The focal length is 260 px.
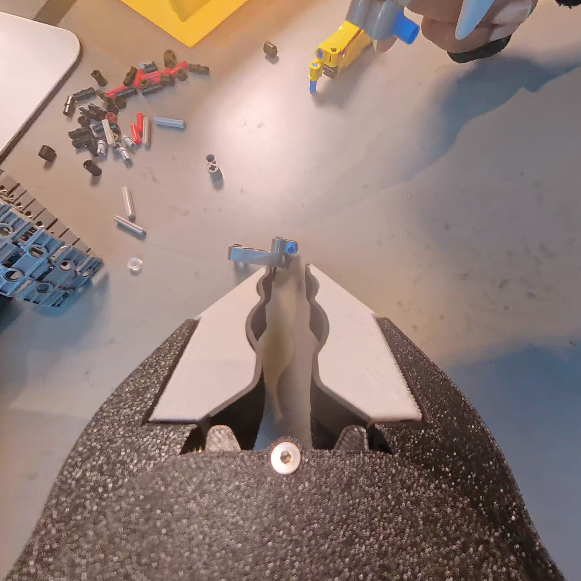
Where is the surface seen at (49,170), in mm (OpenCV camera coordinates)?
(-178, -88, 194)

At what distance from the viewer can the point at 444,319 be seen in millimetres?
140

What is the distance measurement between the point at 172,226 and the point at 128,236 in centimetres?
3.0

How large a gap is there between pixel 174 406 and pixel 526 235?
0.196 metres

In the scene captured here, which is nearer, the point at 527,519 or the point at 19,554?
the point at 527,519

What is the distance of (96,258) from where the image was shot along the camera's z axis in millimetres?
158

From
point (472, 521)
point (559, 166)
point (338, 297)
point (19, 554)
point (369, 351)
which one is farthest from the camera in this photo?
point (559, 166)

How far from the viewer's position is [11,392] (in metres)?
0.153

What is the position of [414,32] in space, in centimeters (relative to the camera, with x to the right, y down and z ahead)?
(3.9, -8.0, 8.1)

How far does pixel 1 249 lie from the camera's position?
4.97 inches

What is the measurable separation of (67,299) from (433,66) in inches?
11.64

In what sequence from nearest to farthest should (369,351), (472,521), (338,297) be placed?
(472,521) → (369,351) → (338,297)

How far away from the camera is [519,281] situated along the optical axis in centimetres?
14.1

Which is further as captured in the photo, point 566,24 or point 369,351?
point 566,24

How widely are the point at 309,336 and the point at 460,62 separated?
20.9cm

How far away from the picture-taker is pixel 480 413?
126 millimetres

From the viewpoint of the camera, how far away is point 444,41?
15.1 cm

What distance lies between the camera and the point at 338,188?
0.552 feet

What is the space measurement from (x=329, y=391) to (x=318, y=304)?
4.0cm

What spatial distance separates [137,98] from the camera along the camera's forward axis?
0.205m

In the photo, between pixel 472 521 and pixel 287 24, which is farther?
pixel 287 24

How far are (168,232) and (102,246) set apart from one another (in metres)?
0.046

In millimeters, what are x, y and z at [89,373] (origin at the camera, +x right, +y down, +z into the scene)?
(-118, 49, 151)
